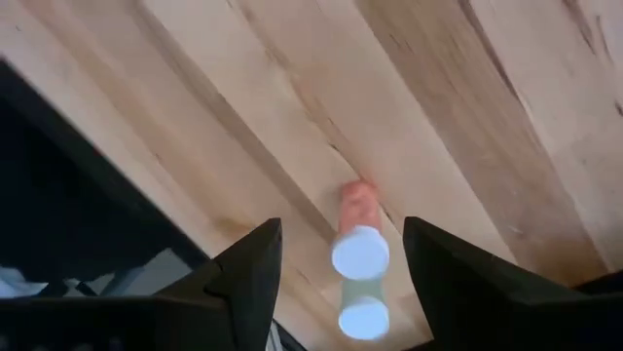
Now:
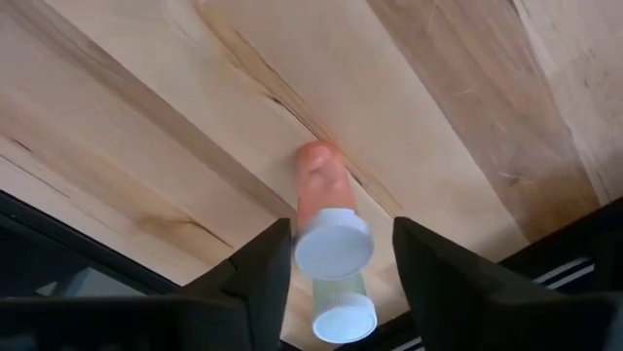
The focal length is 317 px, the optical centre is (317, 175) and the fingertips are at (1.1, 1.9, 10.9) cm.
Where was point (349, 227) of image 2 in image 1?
[373, 240]
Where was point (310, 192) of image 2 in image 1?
[348, 216]
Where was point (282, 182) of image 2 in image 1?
[330, 209]
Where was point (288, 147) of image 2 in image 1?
[337, 182]
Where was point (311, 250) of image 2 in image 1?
[346, 252]
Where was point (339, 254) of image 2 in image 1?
[364, 260]
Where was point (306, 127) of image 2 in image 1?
[353, 168]
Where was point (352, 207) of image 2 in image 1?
[378, 228]
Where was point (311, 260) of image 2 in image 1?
[345, 260]
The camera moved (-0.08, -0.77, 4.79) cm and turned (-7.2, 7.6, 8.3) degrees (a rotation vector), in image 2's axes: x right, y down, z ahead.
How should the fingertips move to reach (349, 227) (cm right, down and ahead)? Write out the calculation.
Same point in image 1: (373, 240)
Lens distortion: small
With the camera's turn undone = (373, 240) rotated by (7.2, -7.6, -8.3) degrees = (336, 193)
Parallax in y = 193 - 227 = -34 px
Pixels from centre = 193 - 175 = 18 px
Depth = (focal length · move down - pixels from centre · move ahead) / parallax = (317 · (-0.77) - 18 · 4.79) / (-34) = (-244.09 - 86.22) / (-34) = -330.31 / (-34) = 9.7 cm
Right of the camera = (x - centre x) · depth / focal length = (349 - 317) · 9.7 / 317 = 1.0 cm
Down from the camera = (y - centre y) · depth / focal length = (227 - 175) · 9.7 / 317 = 1.6 cm
Offset = (right, down, depth) - fingertips = (1.0, 1.6, 9.7) - (1.1, 1.9, 10.9) = (-0.1, -0.3, -1.2) cm
Between the fingers? yes
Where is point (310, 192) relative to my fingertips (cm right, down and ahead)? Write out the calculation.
Same point in image 1: (348, 216)
Lens distortion: small
With the camera's turn undone = (348, 216) rotated by (7.2, -7.6, -8.3) degrees = (309, 174)
Parallax in y = 174 - 192 = -18 px
Pixels from centre = 174 - 175 = -1 px
Depth = (focal length · move down - pixels from centre · move ahead) / parallax = (317 · (-0.77) - (-1) · 4.79) / (-18) = (-244.09 - (-4.79)) / (-18) = -239.3 / (-18) = 13.3 cm
Right of the camera = (x - centre x) · depth / focal length = (310 - 317) · 13.3 / 317 = -0.3 cm
Down from the camera = (y - centre y) · depth / focal length = (192 - 175) · 13.3 / 317 = 0.7 cm
Offset = (right, down, depth) - fingertips = (-0.3, 0.7, 13.3) - (1.1, 1.9, 10.9) = (-1.4, -1.2, 2.4) cm
Between the fingers? no
